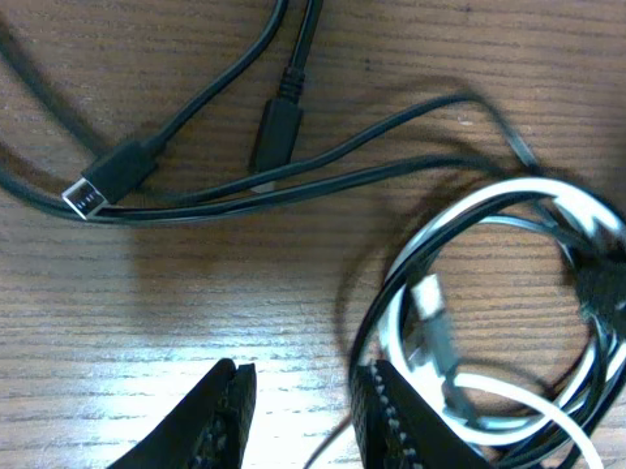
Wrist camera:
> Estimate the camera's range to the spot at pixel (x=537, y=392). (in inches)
Around 6.2in.
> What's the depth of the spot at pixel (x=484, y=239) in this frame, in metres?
Around 0.146m.
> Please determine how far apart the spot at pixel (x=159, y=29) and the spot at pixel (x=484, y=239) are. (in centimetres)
Around 12.1cm.
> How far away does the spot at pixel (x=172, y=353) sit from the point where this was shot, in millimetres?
Around 126mm.
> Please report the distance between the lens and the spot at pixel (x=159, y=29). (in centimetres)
Around 11.6cm.
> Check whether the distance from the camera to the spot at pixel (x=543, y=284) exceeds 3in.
Yep.
